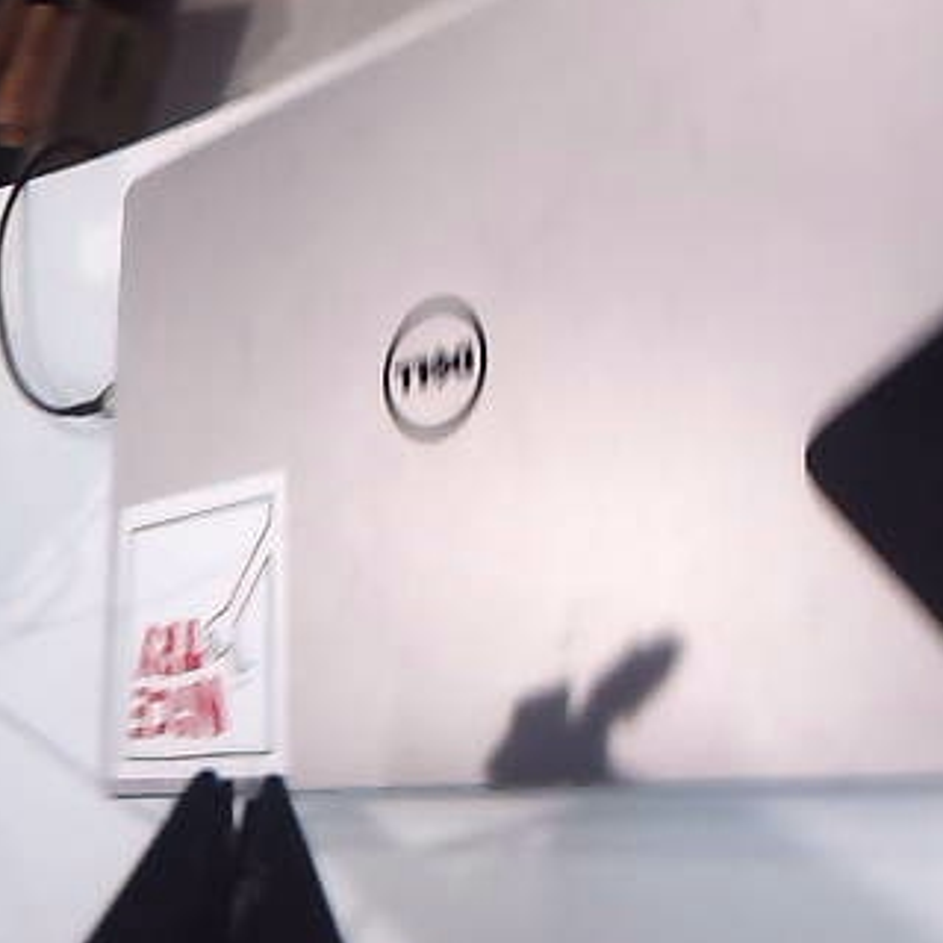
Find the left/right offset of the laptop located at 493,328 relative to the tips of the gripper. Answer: Something like 38 millimetres to the right.
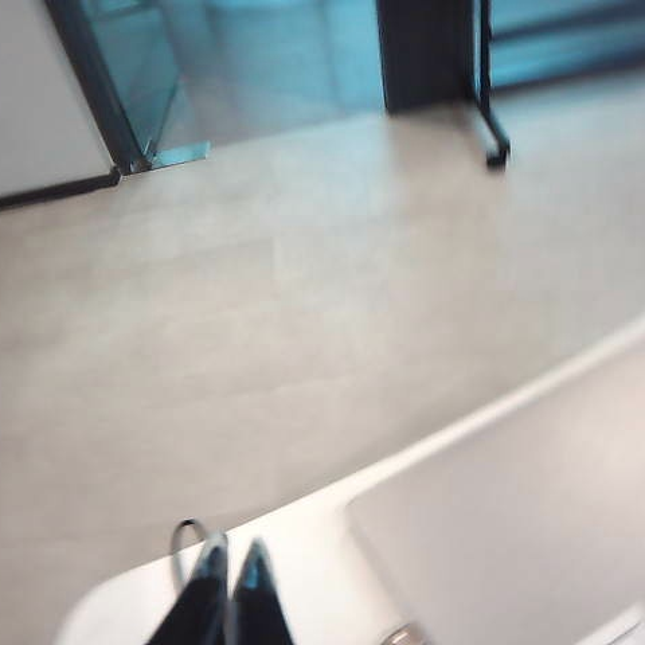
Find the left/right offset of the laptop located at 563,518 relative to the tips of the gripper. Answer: Something like 160 millimetres to the right.
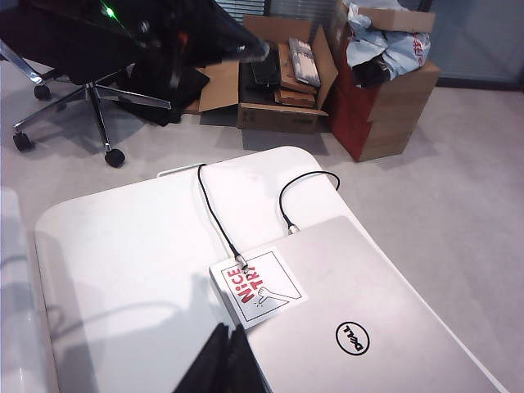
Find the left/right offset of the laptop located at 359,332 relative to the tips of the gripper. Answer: Something like 114 millimetres to the right.
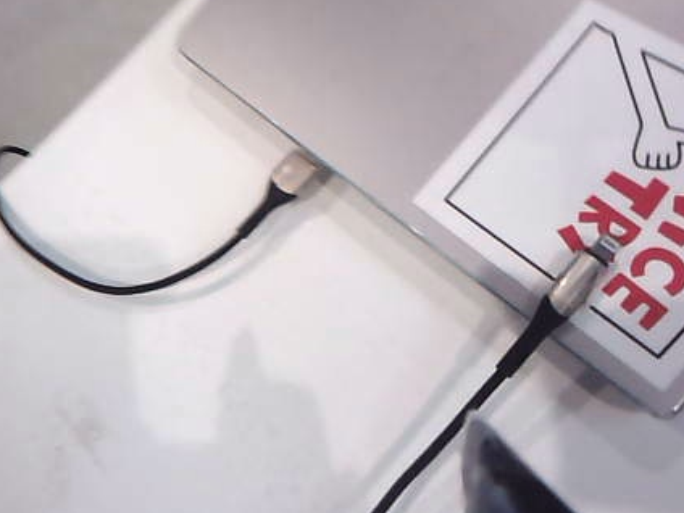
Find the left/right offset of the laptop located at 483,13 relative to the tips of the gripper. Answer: Something like 96 millimetres to the right.
